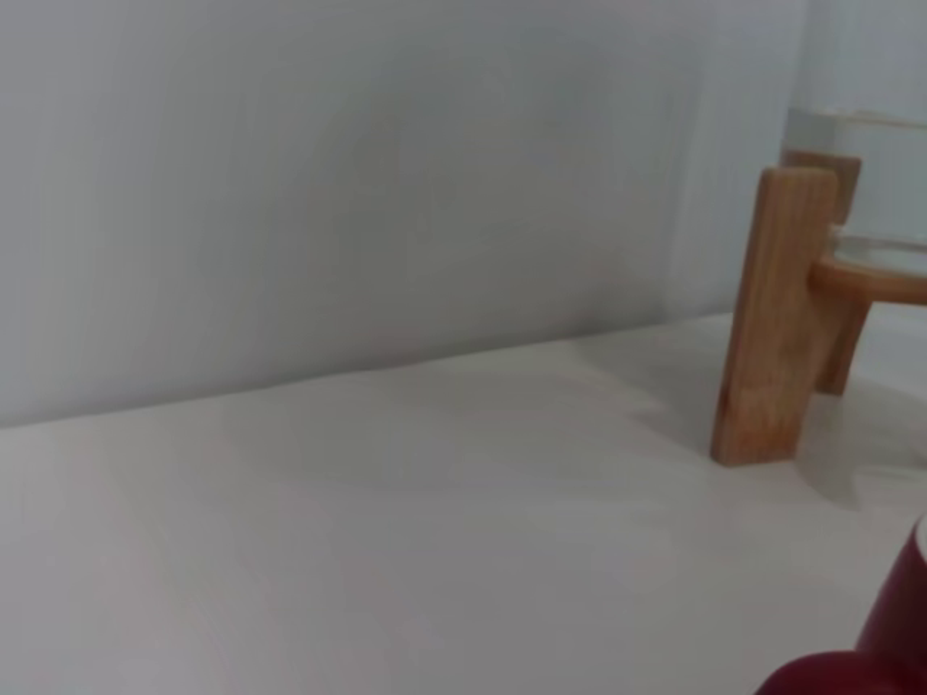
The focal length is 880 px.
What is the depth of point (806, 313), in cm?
41.0
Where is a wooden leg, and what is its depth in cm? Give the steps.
Location: (787, 325)
Opposite edges: (765, 461), (820, 171)
Apparent span = √((820 − 765)² + (461 − 171)²) = 295 px
Real span ≈ 13.9 cm
Distance from the camera = focal length × real span / apparent span = 880 × 13.9 / 295 = 41.5 cm
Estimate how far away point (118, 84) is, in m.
0.41
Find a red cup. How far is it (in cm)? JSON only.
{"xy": [887, 665], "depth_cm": 20.1}
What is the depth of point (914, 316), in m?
0.72
